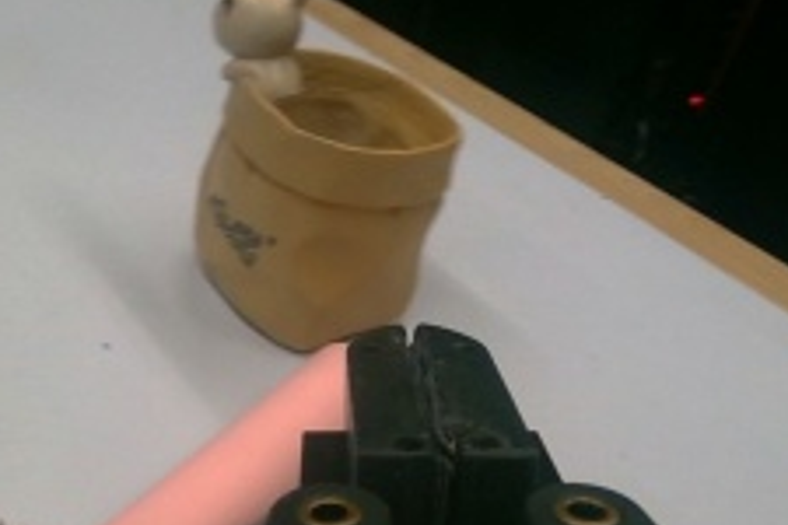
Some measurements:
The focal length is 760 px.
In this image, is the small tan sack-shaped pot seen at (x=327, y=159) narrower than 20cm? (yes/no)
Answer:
Yes.
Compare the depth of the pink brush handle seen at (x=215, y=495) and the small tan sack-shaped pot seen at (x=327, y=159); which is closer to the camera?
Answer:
The pink brush handle.
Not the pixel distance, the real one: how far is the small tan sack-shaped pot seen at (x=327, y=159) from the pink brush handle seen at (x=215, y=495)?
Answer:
0.097m.
